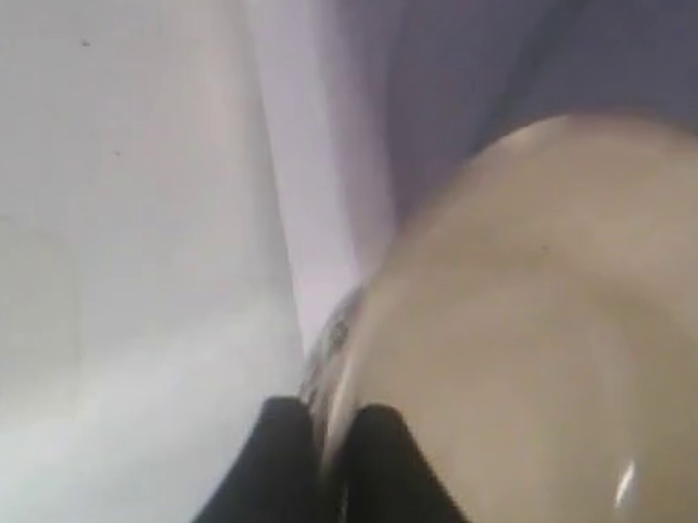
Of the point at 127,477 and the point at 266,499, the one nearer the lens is the point at 266,499.
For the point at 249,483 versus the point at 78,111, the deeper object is the point at 78,111.
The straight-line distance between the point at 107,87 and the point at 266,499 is 14.4 centimeters.
